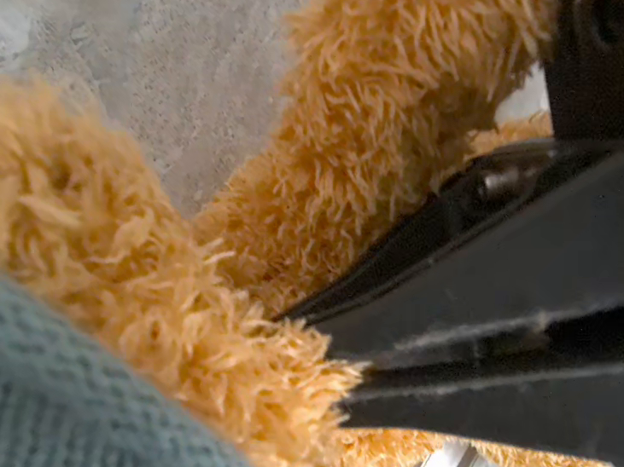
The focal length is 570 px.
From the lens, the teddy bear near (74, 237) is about 76 mm away.
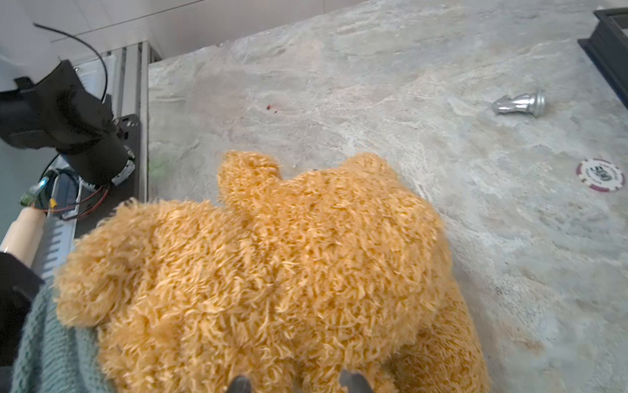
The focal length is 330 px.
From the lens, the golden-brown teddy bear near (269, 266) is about 153 mm away.
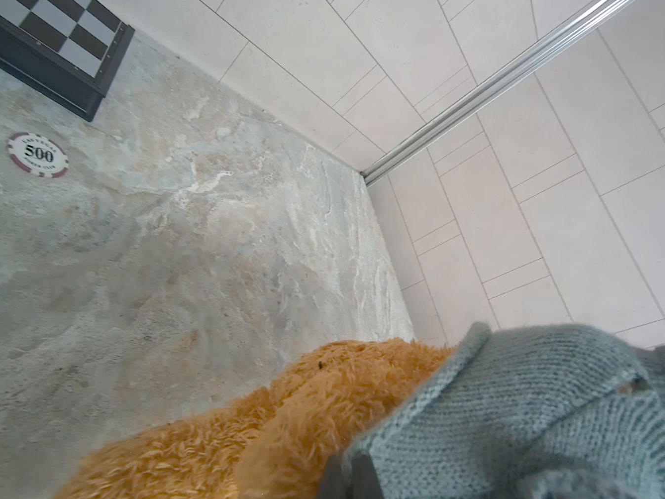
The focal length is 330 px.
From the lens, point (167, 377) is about 308 mm away.
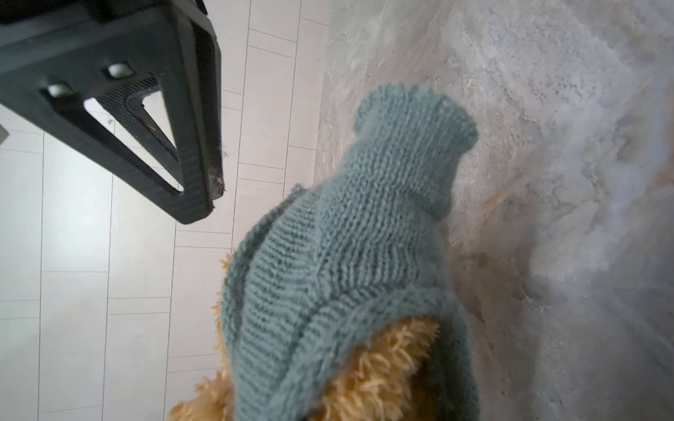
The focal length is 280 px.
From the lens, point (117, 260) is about 661 mm away.
